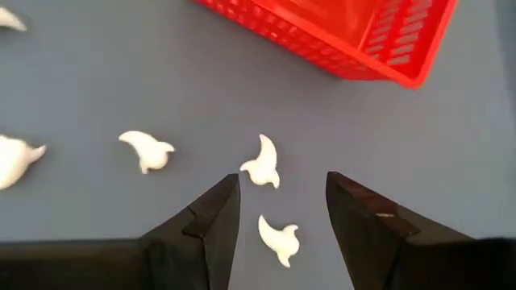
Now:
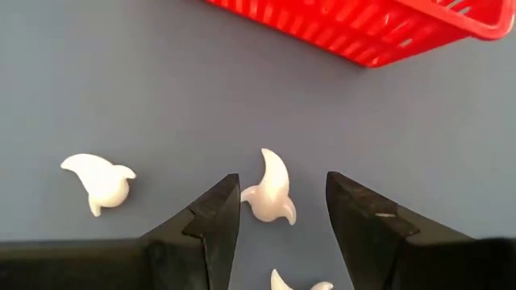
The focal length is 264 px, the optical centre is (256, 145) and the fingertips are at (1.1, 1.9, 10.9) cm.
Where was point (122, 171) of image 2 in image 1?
[165, 147]
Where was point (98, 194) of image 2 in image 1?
[147, 160]
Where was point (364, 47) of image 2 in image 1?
[332, 65]
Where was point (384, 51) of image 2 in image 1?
[350, 73]
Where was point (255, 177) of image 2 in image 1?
[254, 154]
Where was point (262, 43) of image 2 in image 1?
[260, 51]
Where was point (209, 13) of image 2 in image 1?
[220, 21]
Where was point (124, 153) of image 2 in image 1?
[163, 131]
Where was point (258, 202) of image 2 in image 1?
[255, 172]
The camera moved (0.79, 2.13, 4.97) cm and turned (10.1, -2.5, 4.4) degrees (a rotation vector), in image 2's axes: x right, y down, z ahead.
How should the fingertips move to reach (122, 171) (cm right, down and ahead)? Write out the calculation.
Same point in image 1: (165, 147)
Lens distortion: small
With the camera's turn undone = (165, 147) rotated by (-10.1, 2.5, -4.4) degrees = (178, 200)
Parallax in x = 178 - 122 = 56 px
Pixels from centre = 178 - 256 = -78 px
Depth = (focal length * move right - pixels from centre * move ahead) / parallax = (264 * 0.79 - (-78) * 4.97) / 56 = (208.56 - (-387.66)) / 56 = 596.22 / 56 = 10.6 cm
Right of the camera = (x - centre x) * depth / focal length = (122 - 256) * 10.6 / 264 = -5.4 cm
Down from the camera = (y - centre y) * depth / focal length = (171 - 145) * 10.6 / 264 = 1.0 cm
From the fingertips = (right, down, depth) - fingertips = (-5.4, 1.0, 10.6) - (1.1, 1.9, 10.9) = (-6.5, -0.9, -0.3) cm
Would closing now pinch that exact spot? no
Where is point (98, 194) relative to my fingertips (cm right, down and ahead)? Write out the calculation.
Same point in image 1: (147, 160)
Lens distortion: small
With the camera's turn undone = (147, 160) rotated by (-10.1, 2.5, -4.4) degrees = (161, 215)
Parallax in x = 161 - 98 = 63 px
Pixels from centre = 161 - 256 = -95 px
Depth = (focal length * move right - pixels from centre * move ahead) / parallax = (264 * 0.79 - (-95) * 4.97) / 63 = (208.56 - (-472.15)) / 63 = 680.71 / 63 = 10.8 cm
Right of the camera = (x - centre x) * depth / focal length = (98 - 256) * 10.8 / 264 = -6.5 cm
Down from the camera = (y - centre y) * depth / focal length = (194 - 145) * 10.8 / 264 = 2.0 cm
From the fingertips = (right, down, depth) - fingertips = (-6.5, 2.0, 10.8) - (1.1, 1.9, 10.9) = (-7.6, 0.1, -0.1) cm
Would closing now pinch that exact spot? no
